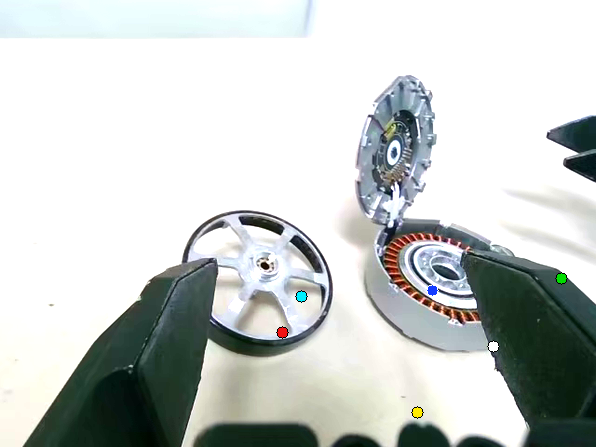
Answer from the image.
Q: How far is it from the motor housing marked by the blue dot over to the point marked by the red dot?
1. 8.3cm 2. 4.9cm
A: 1. 8.3cm
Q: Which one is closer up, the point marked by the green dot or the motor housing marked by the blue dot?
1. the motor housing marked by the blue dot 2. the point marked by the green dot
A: 2. the point marked by the green dot
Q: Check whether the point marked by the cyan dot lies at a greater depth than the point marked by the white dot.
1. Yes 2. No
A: 1. Yes
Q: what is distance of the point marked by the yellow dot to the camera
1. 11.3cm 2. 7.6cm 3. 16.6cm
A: 3. 16.6cm
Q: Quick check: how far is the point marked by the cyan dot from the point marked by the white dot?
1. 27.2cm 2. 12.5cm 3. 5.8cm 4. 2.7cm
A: 2. 12.5cm
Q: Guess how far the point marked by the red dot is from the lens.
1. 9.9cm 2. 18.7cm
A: 2. 18.7cm
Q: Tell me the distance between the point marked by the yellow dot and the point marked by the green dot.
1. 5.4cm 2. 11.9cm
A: 2. 11.9cm
